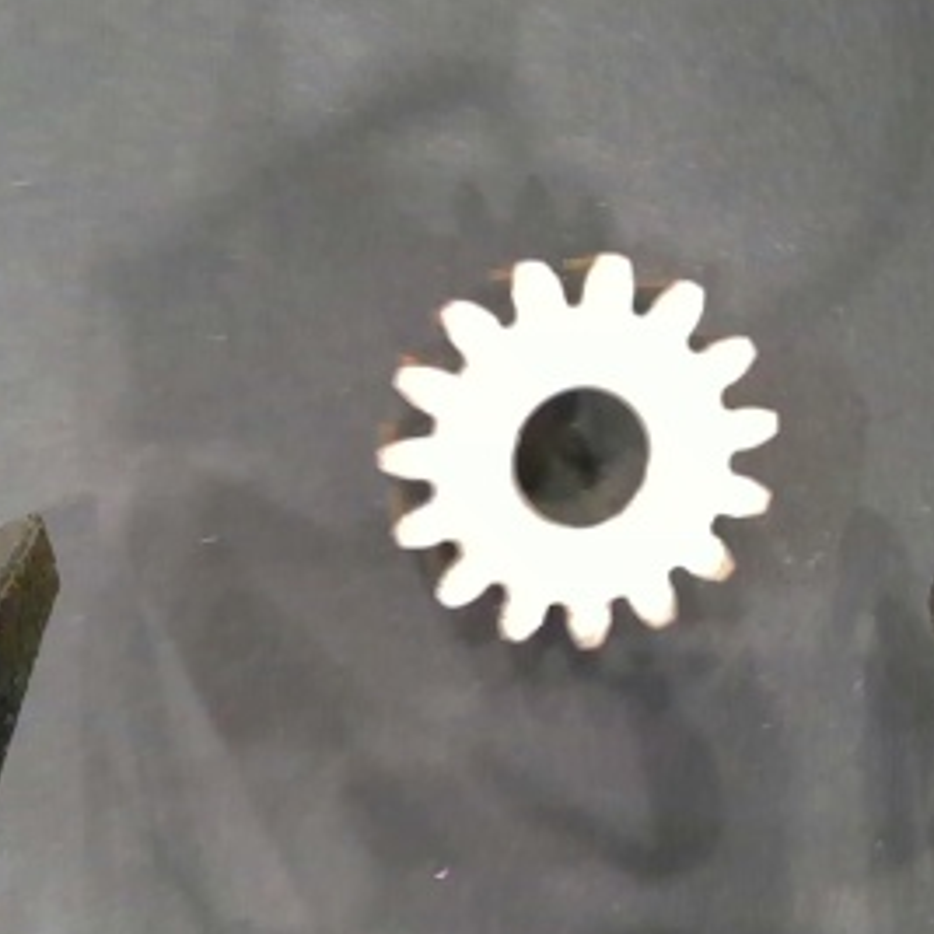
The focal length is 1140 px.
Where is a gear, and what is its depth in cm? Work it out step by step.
Pixel: (596, 344)
Edge pixels: (556, 602), (604, 255)
Apparent size = sqrt((604 - 556)^2 + (602 - 255)^2) = 350 px
Physical size: about 3.5 cm
Depth = focal length * physical size / apparent size = 1140 * 3.5 / 350 = 11.4 cm
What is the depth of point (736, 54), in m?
0.133
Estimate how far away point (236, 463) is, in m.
0.144
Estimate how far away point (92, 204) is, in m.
0.135
